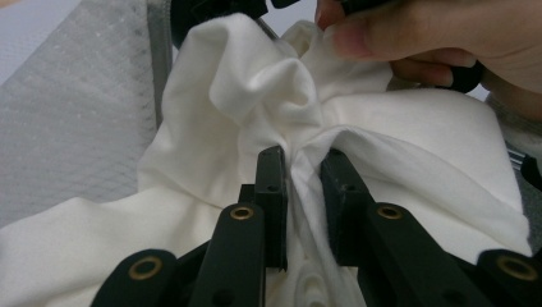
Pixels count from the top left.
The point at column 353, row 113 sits 11 centimeters from the camera.
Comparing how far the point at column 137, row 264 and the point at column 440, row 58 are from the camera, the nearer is the point at column 137, row 264.
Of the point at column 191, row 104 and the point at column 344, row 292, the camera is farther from the point at column 191, row 104.
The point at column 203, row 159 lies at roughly 12 centimeters from the camera.
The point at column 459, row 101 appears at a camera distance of 12 centimeters.
